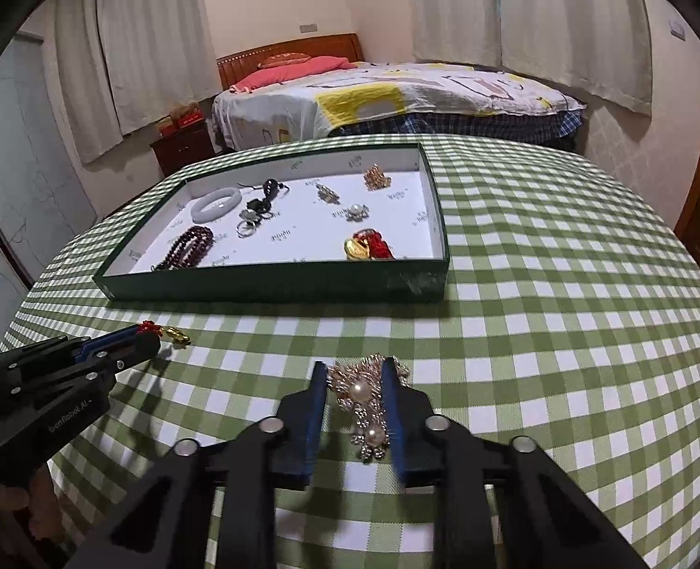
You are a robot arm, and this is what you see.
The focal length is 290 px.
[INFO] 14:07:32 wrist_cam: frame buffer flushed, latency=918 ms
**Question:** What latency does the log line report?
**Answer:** 918 ms

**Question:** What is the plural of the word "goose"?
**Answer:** Geese

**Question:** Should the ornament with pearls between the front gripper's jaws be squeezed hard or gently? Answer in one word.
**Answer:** Gently

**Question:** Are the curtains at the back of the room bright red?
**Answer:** No

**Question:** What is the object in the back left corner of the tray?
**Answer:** A pale ring-shaped bangle

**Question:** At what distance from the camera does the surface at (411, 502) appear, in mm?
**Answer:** 98 mm

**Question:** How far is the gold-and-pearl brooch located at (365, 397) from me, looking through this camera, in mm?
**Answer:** 124 mm

